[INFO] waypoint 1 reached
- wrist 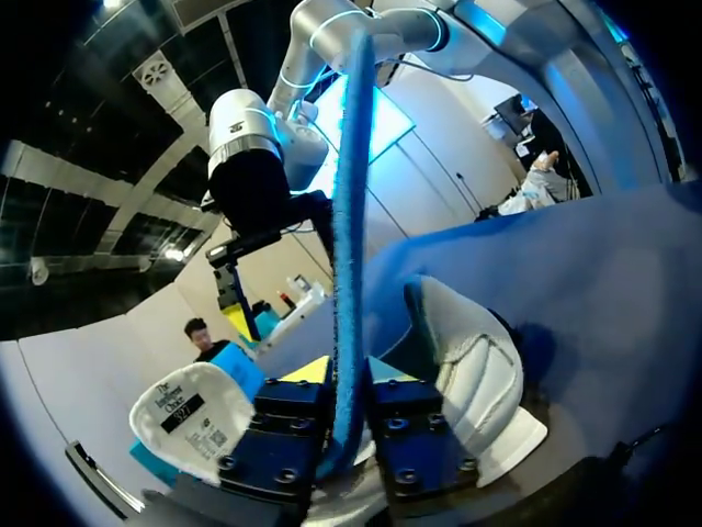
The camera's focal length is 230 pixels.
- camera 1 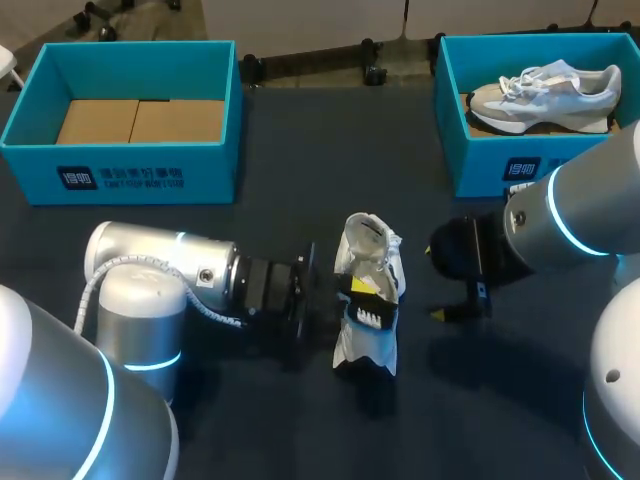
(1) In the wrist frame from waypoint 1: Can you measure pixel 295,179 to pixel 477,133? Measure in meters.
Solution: 2.69 m
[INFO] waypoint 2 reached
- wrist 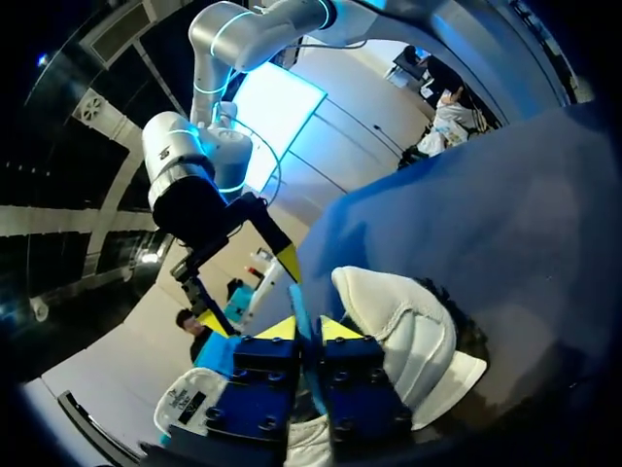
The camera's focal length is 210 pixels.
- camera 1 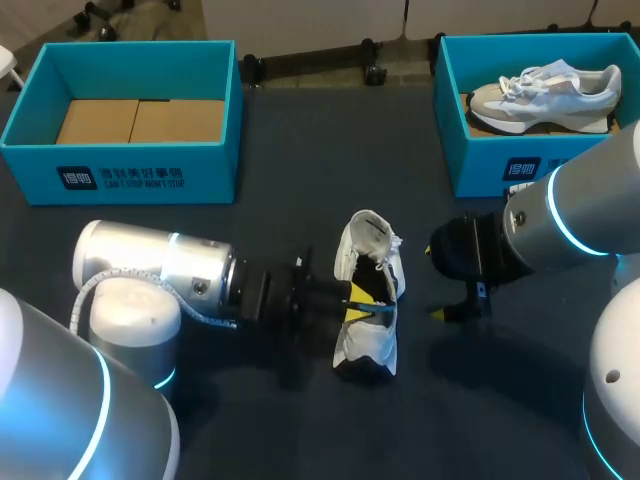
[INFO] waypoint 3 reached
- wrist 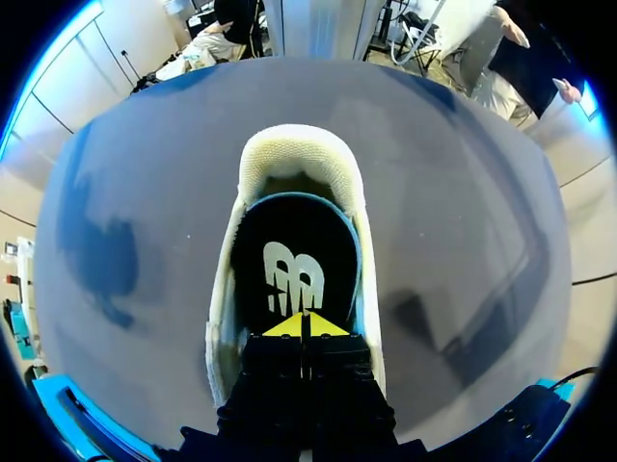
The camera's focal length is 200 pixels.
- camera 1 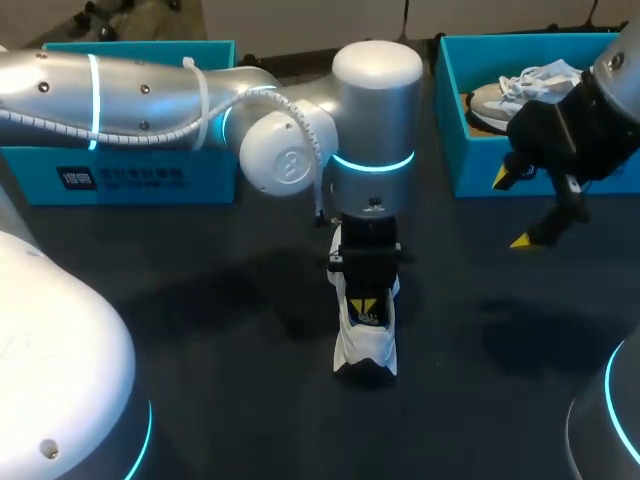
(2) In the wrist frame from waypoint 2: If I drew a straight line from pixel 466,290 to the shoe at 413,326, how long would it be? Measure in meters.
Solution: 0.10 m
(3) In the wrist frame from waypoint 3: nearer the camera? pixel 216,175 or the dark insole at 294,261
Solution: the dark insole at 294,261
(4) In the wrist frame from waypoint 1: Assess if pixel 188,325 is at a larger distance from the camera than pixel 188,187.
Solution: no
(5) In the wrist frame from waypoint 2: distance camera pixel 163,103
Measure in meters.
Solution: 2.39 m
